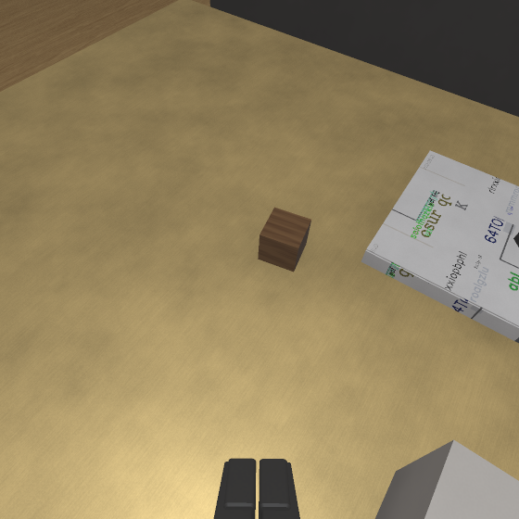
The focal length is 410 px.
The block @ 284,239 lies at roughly 0.279 m from the camera.
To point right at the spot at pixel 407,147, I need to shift 0.140 m right and 0.084 m up.
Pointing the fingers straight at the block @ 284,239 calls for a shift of 0.016 m right and 0.024 m up.
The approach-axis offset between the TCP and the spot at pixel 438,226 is 0.217 m.
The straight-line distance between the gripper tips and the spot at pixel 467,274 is 0.234 m.
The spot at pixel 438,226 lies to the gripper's right.
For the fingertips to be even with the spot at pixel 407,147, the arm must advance 0.315 m.
